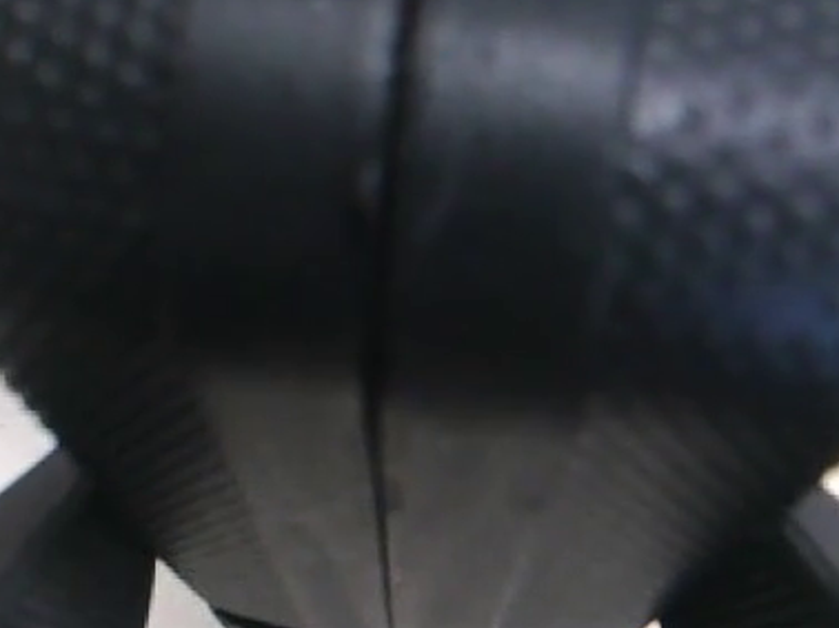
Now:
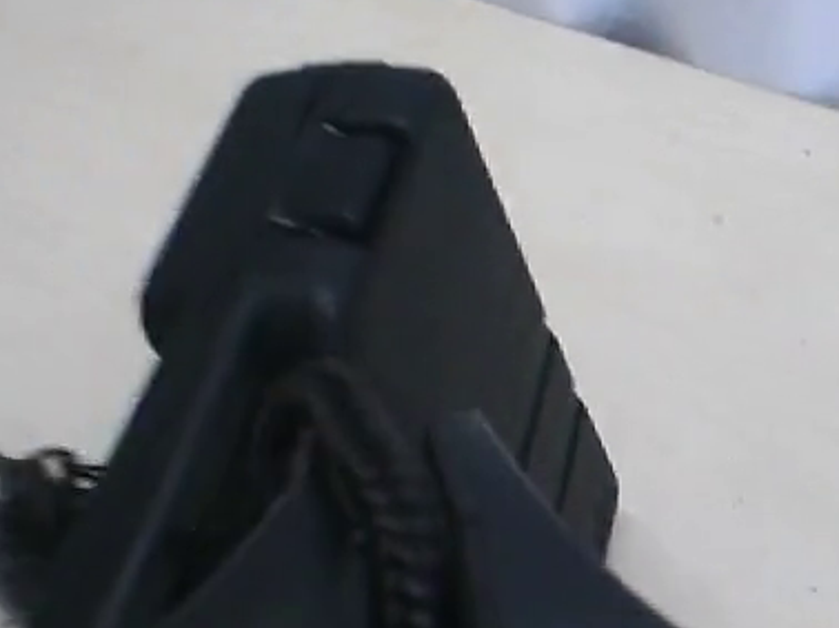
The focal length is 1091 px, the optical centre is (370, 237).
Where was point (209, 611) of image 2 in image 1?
on the gripper
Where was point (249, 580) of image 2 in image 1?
on the gripper
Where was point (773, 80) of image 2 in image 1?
out of view
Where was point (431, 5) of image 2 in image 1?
out of view
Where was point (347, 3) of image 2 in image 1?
out of view
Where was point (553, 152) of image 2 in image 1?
out of view
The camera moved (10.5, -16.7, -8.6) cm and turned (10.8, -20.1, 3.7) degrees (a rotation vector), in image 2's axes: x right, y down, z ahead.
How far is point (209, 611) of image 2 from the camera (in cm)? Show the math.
Same point in image 1: it moves with the camera, so can't triangulate
Depth by eye ≈ 7.6 cm
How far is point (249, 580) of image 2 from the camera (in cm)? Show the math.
Same point in image 1: it moves with the camera, so can't triangulate
Depth by eye ≈ 8.1 cm
